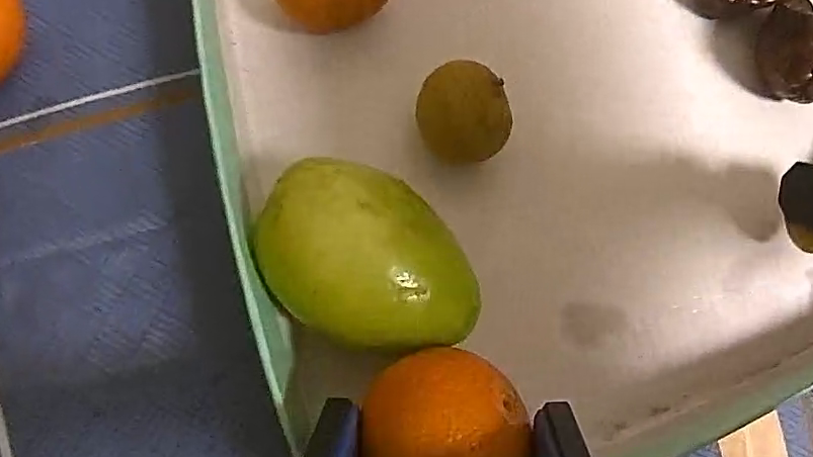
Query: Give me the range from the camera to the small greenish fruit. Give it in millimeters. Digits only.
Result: 149
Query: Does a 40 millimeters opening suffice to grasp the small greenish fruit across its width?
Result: yes
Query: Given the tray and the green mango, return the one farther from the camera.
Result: tray
